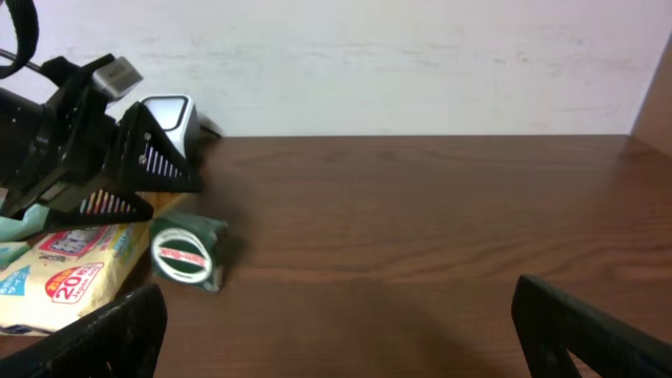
Input: what is distance of the surface at [151, 135] to the camera
Output: Roughly 9.8 in.
Input: When you look at this picture and think about how far things are from the camera, which would you say is nearer, the surface at [506, 303] or the surface at [586, 88]?
Output: The surface at [506, 303].
Input: Let me check the distance from the surface at [275, 26] to the surface at [211, 168].
Output: Roughly 9.3 in.
Input: Along the viewing direction, how far away is the surface at [275, 26]?
Output: Roughly 20.4 in.
Input: Checking: how far is the surface at [250, 41] from my camera right now?
Output: Roughly 20.8 in.
Input: How far from the camera would you say the surface at [426, 26] is?
Output: Roughly 20.4 in.
